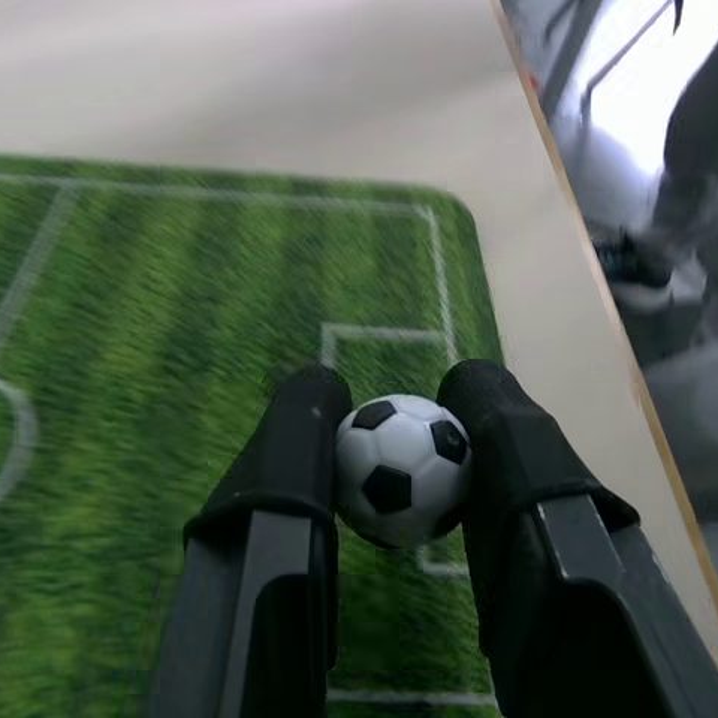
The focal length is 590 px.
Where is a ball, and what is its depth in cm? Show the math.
Pixel: (403, 452)
Edges: (403, 395), (403, 546)
Size in pixels = 546 − 395 = 151 px
True size ≈ 2.1 cm
Distance = focal length × true size ÷ size in pixels = 590 × 2.1 ÷ 151 = 8.2 cm
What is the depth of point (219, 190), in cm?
17.9
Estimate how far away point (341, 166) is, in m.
0.19
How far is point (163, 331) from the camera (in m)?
0.14
